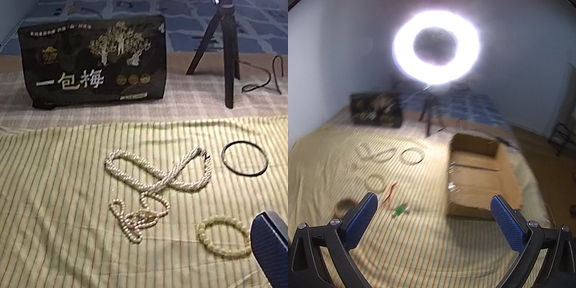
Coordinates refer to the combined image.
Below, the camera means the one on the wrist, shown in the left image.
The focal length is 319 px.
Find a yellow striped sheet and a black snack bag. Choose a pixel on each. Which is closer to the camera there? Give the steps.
Yellow striped sheet: pixel (21, 208), depth ~ 36.5 cm
Black snack bag: pixel (96, 61), depth ~ 51.2 cm
Compare the depths: 36.5 < 51.2
Answer: yellow striped sheet
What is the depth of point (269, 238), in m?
0.091
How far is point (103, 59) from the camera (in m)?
0.512
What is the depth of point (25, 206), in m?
0.368
